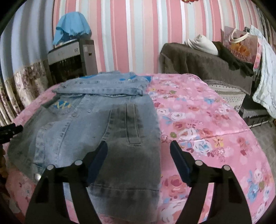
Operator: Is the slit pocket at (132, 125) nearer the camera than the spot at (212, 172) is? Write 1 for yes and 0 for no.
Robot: 0
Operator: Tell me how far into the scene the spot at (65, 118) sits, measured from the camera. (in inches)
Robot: Around 9.9 in.
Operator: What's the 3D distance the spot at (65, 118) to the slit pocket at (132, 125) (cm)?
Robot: Around 20.9 cm.
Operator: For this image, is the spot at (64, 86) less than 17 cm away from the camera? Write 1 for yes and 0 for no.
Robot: 0
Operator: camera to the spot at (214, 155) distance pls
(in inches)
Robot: Around 5.6 in.
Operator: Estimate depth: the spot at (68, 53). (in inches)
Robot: Around 22.5 in.
